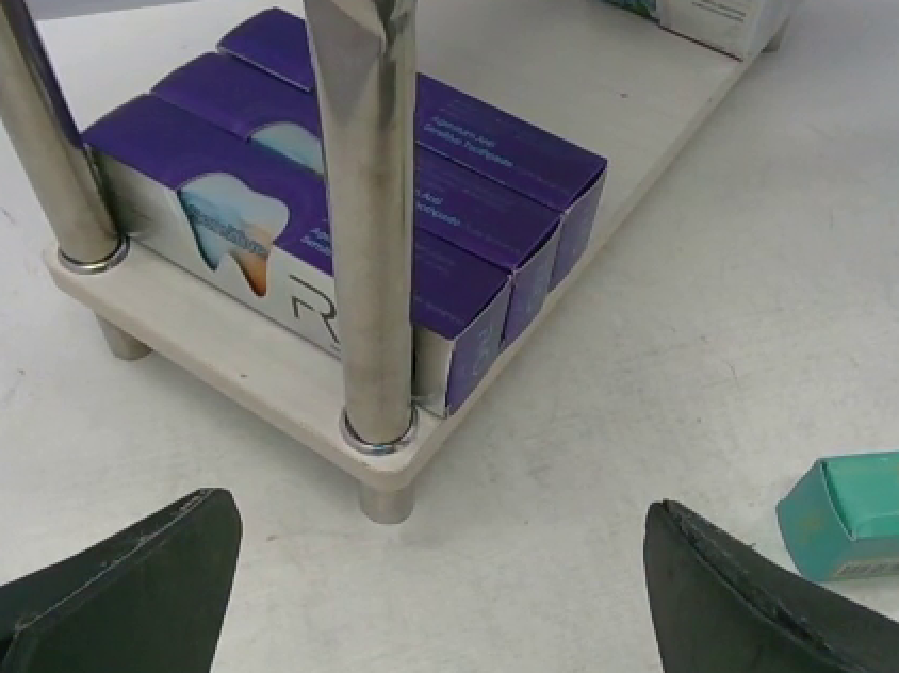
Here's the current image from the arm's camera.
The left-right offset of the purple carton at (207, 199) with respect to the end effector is 98 millimeters to the left.
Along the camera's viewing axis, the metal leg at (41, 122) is 306 millimeters out.
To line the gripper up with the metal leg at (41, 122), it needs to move 155 millimeters to the left.
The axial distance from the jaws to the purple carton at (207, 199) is 188 millimeters.
